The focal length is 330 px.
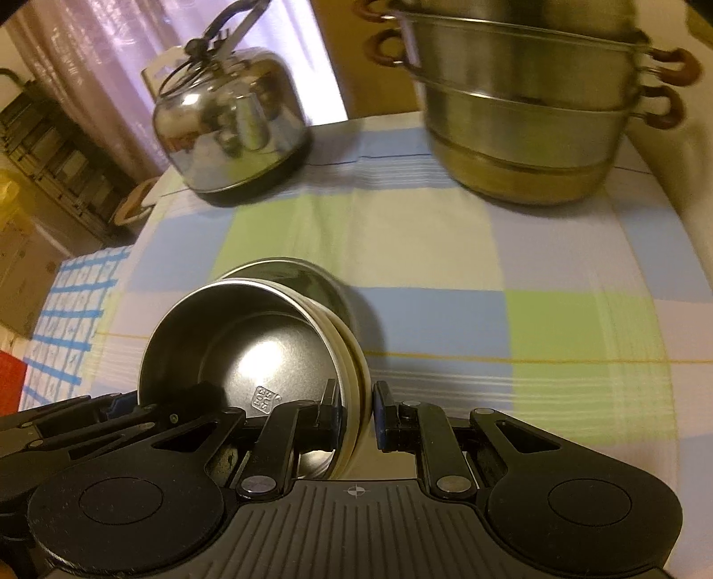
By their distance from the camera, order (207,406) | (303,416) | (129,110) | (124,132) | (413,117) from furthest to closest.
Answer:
(124,132) > (129,110) > (413,117) > (207,406) > (303,416)

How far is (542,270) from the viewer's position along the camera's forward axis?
296 mm

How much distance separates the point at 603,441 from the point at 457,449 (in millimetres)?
241

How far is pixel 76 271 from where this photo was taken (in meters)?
1.05

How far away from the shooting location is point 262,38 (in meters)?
0.99

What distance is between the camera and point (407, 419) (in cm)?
9.5

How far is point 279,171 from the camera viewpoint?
439 mm

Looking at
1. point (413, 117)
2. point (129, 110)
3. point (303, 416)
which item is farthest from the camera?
point (129, 110)

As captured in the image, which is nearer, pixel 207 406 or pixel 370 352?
pixel 207 406

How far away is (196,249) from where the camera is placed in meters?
0.44

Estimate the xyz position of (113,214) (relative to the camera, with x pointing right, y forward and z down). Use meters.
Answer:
(-1.563, 1.701, -0.611)

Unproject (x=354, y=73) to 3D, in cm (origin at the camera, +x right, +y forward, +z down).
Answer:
(0.3, 44.0, -37.5)

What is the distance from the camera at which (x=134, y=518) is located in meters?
0.04

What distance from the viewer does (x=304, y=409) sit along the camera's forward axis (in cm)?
9.8

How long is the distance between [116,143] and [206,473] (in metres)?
2.25

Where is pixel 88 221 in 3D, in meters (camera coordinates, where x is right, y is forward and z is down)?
(-1.617, 1.516, -0.530)

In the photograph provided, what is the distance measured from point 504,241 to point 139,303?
48.3 cm

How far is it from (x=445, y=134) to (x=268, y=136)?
0.727ft

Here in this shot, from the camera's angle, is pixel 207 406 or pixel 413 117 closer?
pixel 207 406

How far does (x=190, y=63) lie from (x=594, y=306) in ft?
1.92

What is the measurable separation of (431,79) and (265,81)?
0.702 ft

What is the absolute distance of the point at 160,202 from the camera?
536mm

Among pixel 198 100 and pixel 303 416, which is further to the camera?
pixel 198 100
